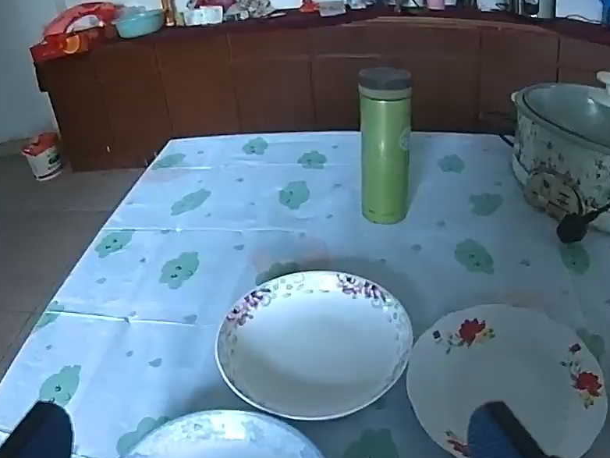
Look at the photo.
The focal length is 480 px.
the green flask - width:
58 mm.
dist the desk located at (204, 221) to the green flask located at (385, 145):
258 mm.
the desk range from camera:
634 mm.
the green flask depth (from camera):
521 mm.
